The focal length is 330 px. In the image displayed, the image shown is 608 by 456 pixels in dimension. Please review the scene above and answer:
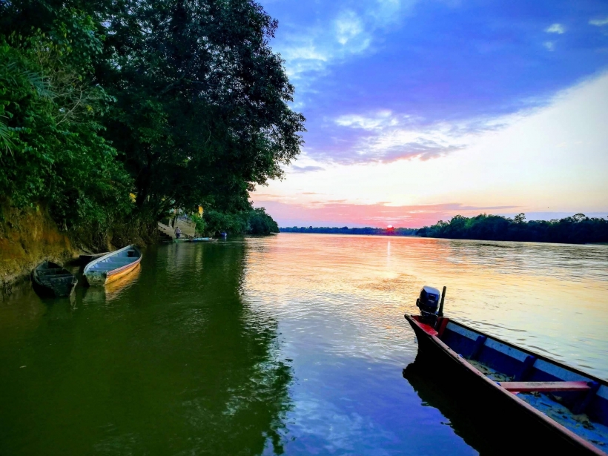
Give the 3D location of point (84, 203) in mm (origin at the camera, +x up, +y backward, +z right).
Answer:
(1199, -16125, -10775)

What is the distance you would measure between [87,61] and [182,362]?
10090 mm

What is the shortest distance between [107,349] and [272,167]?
583 inches

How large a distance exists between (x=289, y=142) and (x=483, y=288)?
1284 centimetres

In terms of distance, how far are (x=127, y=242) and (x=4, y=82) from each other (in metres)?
24.1

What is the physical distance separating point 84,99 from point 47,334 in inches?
278

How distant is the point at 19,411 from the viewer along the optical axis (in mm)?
4535

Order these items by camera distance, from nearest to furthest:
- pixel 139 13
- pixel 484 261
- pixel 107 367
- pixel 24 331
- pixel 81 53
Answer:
pixel 107 367 < pixel 24 331 < pixel 81 53 < pixel 139 13 < pixel 484 261

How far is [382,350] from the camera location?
7.64m

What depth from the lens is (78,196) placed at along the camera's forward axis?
52.4ft

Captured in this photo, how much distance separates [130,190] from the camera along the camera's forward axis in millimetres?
23062

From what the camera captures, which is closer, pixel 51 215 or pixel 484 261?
pixel 51 215

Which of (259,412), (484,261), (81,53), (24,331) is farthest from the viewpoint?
(484,261)

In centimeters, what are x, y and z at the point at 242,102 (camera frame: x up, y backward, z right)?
(631, -1656, -308)

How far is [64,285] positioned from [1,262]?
2.40 m

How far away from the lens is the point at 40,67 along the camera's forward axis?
28.4 feet

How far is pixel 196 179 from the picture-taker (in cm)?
2528

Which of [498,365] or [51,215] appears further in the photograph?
[51,215]

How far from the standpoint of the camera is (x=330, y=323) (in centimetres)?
959

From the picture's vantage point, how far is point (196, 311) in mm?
10258

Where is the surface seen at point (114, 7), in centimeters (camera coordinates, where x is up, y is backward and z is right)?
(1211, -1803, -1038)

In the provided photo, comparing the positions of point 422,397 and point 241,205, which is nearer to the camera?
point 422,397

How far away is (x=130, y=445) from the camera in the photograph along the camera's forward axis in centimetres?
396
